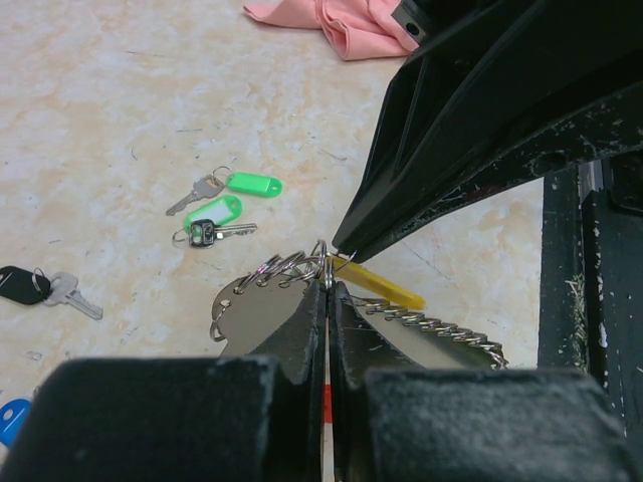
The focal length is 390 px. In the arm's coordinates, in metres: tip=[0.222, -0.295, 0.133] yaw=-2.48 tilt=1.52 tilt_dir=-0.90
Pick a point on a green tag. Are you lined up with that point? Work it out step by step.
Green tag: at (246, 183)
Spot straight below the gripper: (329, 292)
Error right in the picture ≈ -0.073 m
Error up in the picture ≈ 0.165 m
Picture right, in the arm's axes = (cos(yaw), sin(yaw)) = (cos(-2.48), sin(-2.48)) = (-0.789, -0.614)
Picture up, in the arm's axes = (-sin(yaw), cos(yaw)) = (0.614, -0.789)
Move = error right × picture right + error up × picture up = -0.073 × (-0.789, -0.614) + 0.165 × (0.614, -0.789) = (0.159, -0.085) m
Goal = tip + move = (0.222, -0.295) + (0.159, -0.085) = (0.381, -0.380) m
Distance to move = √(0.159² + (-0.085)²) = 0.180 m
Lined up (within 0.02 m)? 0.180 ≥ 0.02, so no
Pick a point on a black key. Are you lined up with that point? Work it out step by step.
Black key: at (18, 288)
Spot straight below the gripper: (329, 292)
Error right in the picture ≈ -0.219 m
Error up in the picture ≈ 0.059 m
Picture right, in the arm's axes = (cos(yaw), sin(yaw)) = (cos(-2.48), sin(-2.48)) = (-0.789, -0.614)
Picture up, in the arm's axes = (-sin(yaw), cos(yaw)) = (0.614, -0.789)
Move = error right × picture right + error up × picture up = -0.219 × (-0.789, -0.614) + 0.059 × (0.614, -0.789) = (0.209, 0.088) m
Goal = tip + move = (0.222, -0.295) + (0.209, 0.088) = (0.431, -0.207) m
Distance to move = √(0.209² + 0.088²) = 0.227 m
Lined up (within 0.02 m)? 0.227 ≥ 0.02, so no
